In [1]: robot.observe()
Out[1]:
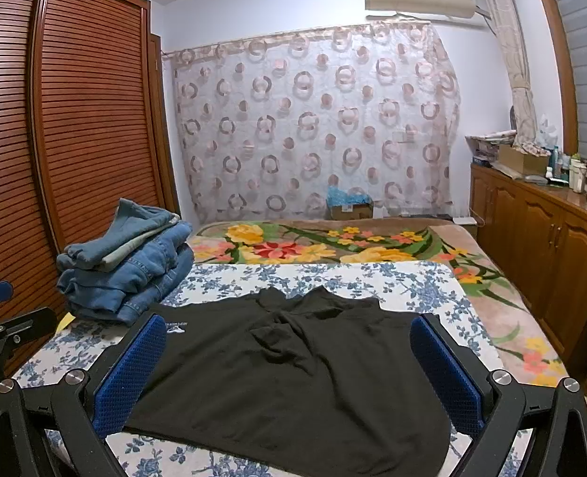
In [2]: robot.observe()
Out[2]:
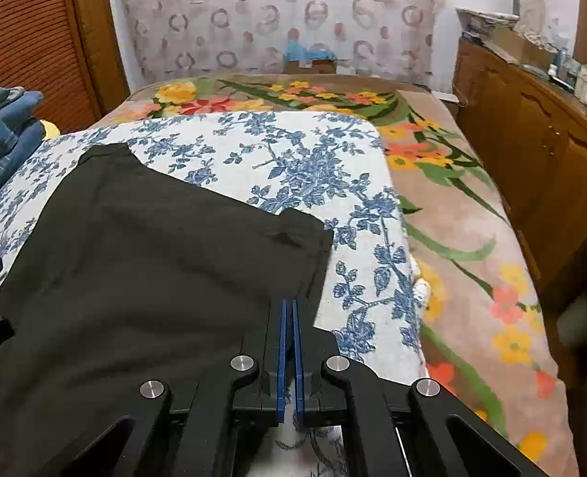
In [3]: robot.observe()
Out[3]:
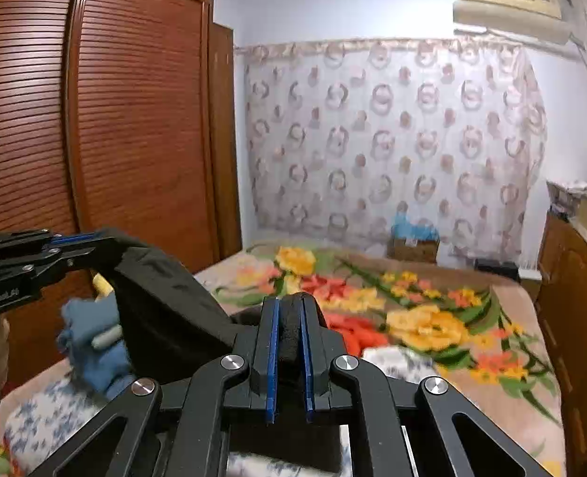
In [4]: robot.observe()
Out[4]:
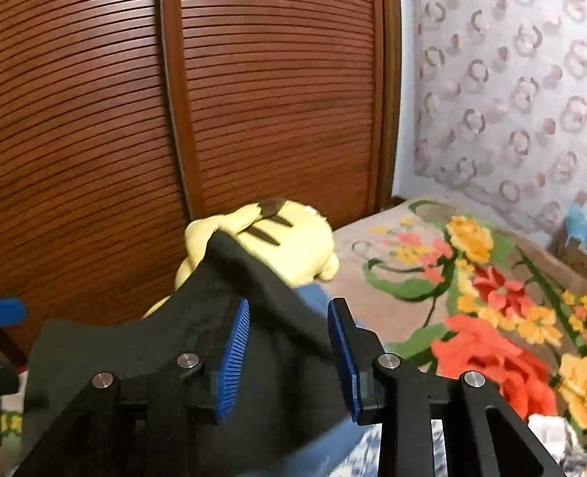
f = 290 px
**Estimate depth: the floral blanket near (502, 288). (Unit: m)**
Its depth is about 0.70 m.

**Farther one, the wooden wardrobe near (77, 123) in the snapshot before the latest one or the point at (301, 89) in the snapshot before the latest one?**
The point at (301, 89) in the snapshot before the latest one, by depth.

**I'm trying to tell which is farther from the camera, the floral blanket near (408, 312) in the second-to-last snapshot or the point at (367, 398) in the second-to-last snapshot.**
The floral blanket near (408, 312) in the second-to-last snapshot lies farther out.

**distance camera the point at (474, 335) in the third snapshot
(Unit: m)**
Approximately 0.87 m.

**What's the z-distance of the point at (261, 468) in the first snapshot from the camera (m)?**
The camera is 0.17 m from the point at (261, 468) in the first snapshot.

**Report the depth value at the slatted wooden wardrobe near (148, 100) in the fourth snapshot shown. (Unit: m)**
Maybe 0.62 m.

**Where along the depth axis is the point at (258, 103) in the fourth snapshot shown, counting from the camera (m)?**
That's 0.80 m.

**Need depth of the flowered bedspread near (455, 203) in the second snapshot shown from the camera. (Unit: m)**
The flowered bedspread near (455, 203) in the second snapshot shown sits about 0.61 m away.

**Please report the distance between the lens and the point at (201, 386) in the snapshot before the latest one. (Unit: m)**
Depth: 0.07 m.

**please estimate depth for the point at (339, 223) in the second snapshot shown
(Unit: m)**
Roughly 0.22 m.

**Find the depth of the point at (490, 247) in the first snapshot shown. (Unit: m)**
Close to 1.69 m.

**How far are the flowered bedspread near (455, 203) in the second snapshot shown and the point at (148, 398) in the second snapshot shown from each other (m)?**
Around 0.69 m, point to point.

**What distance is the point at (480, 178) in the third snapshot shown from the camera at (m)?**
Approximately 1.65 m.

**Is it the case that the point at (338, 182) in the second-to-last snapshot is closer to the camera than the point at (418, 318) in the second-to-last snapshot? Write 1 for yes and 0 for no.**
0

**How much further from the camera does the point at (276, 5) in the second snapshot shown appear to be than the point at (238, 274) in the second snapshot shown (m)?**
Looks like 1.26 m.

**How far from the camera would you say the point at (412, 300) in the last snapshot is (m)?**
Close to 0.69 m.

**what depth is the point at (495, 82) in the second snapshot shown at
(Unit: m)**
It's about 1.13 m away.

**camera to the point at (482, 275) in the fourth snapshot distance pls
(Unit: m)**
Depth: 0.75 m.

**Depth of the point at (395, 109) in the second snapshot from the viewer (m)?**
Depth: 0.97 m.

